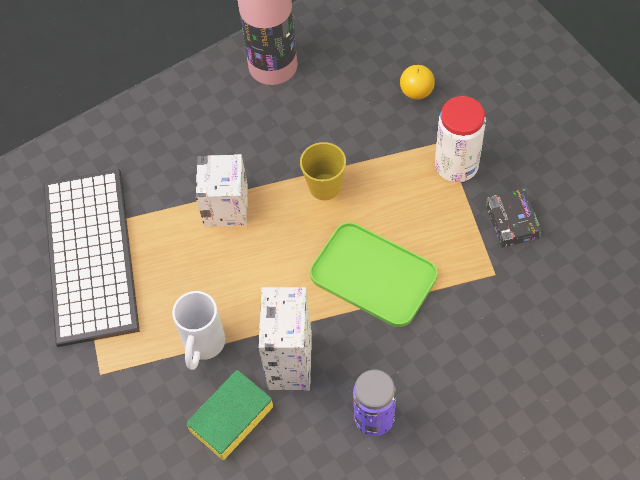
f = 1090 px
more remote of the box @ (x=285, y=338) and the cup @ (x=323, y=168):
The cup.
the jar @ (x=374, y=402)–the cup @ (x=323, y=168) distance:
0.47 meters.
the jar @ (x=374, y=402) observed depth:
1.50 meters.
